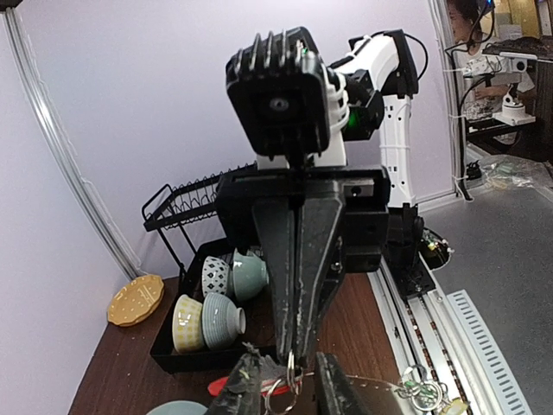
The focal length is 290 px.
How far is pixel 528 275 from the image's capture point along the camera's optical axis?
40.9 centimetres

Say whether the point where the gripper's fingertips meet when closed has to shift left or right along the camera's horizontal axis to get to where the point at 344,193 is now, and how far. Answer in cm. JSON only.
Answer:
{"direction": "right", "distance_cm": 3.2}

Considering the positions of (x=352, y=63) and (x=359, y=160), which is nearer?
(x=352, y=63)

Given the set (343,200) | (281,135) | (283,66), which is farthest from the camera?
(343,200)

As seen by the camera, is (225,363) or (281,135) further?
(225,363)

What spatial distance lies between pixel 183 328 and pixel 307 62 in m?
0.49

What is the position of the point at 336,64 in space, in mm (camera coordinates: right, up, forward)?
(65, 191, 329)

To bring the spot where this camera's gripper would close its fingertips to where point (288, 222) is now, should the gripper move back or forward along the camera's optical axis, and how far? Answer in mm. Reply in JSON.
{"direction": "forward", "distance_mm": 45}

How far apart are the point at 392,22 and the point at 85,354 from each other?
1079 mm

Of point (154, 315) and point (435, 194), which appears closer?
point (154, 315)

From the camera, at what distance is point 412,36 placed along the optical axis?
0.52m

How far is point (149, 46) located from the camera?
0.55 m

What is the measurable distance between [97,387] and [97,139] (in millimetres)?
622

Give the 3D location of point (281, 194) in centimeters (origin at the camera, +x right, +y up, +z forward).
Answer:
(-0.2, 1.1, 14.7)

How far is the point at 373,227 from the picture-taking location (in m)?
0.17

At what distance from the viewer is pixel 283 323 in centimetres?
11.8

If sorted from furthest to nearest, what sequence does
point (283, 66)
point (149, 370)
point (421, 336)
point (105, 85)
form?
point (105, 85) → point (149, 370) → point (421, 336) → point (283, 66)

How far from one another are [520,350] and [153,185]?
0.87m

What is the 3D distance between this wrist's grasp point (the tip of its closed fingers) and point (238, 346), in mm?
468

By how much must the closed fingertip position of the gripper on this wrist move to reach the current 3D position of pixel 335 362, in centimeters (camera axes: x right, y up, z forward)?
(1.5, 0.6, -1.1)

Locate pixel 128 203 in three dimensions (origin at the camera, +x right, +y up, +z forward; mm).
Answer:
(-445, 36, 746)

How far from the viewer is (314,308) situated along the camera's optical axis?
0.12m

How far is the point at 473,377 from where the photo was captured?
317 millimetres

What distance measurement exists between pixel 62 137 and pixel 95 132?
0.12 meters

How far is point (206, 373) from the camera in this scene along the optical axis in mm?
474

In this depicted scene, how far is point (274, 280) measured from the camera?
5.02 inches

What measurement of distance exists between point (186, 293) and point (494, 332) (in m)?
0.64
